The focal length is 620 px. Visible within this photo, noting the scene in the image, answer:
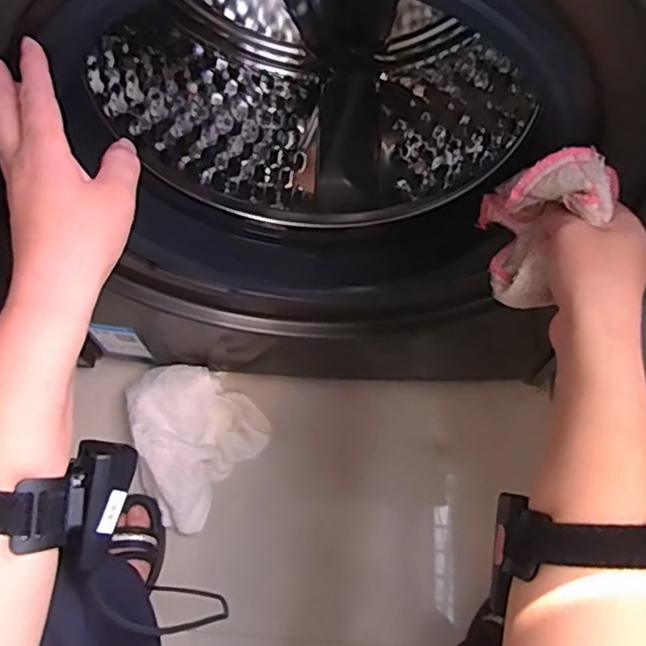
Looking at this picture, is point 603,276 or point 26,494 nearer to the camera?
point 26,494

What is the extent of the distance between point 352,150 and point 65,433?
559mm

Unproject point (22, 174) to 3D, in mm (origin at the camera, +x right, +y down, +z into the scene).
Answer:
(-163, -80, 335)

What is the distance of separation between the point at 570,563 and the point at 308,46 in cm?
76.3

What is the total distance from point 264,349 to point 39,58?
0.56 metres

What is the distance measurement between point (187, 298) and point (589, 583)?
0.47m

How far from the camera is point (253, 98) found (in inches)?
32.63

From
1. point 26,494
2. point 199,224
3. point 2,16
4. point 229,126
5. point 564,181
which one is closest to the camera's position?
point 26,494

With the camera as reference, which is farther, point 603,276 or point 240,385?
point 240,385

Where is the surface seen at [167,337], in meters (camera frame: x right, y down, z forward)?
(-0.214, 0.020, 0.848)

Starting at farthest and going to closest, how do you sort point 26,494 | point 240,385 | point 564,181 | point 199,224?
point 240,385 → point 199,224 → point 564,181 → point 26,494

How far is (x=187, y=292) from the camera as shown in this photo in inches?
25.24

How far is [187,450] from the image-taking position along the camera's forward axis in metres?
0.78

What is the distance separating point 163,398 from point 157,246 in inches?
10.36

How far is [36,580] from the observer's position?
31.2 centimetres

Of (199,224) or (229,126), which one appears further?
(229,126)

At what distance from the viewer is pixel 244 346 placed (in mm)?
872

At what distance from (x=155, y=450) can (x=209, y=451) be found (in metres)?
0.07

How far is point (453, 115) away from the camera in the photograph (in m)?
0.77

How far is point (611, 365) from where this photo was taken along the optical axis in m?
0.34

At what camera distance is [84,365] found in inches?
34.33

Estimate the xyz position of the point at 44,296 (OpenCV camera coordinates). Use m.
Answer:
(-0.141, -0.013, 0.314)

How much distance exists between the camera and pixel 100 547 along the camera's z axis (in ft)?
1.18
